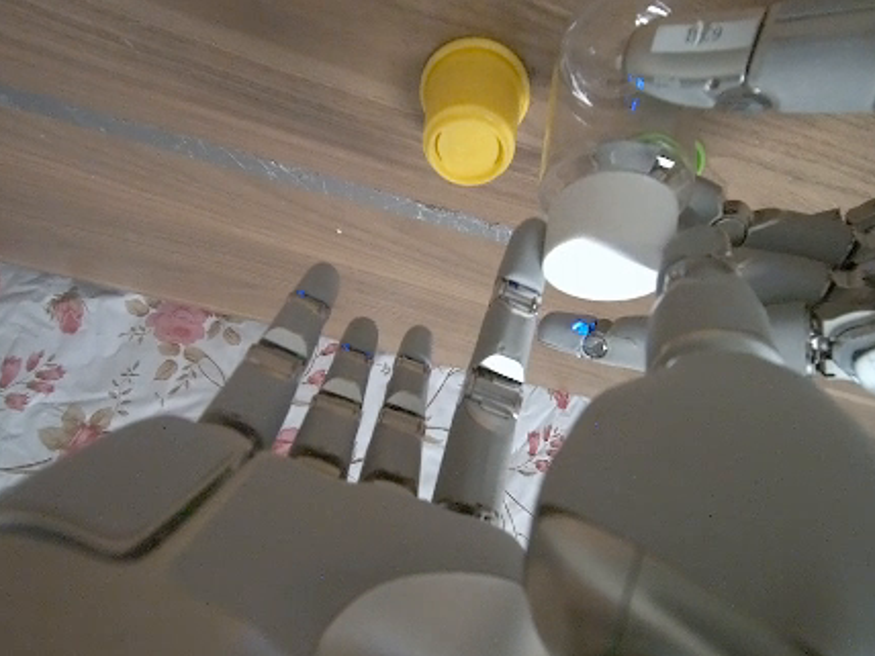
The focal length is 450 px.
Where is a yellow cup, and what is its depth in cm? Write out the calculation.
Location: (473, 113)
Endpoints: (424, 112), (526, 112)
Size in pixels = 526 - 424 = 102 px
Actual size ≈ 4.8 cm
Distance = focal length · actual size / size in pixels = 450 · 4.8 / 102 = 21.2 cm
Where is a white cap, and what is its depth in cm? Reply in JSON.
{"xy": [606, 238], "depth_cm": 12.8}
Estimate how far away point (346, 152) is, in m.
0.273
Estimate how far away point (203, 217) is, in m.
0.349
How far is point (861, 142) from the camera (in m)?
0.226
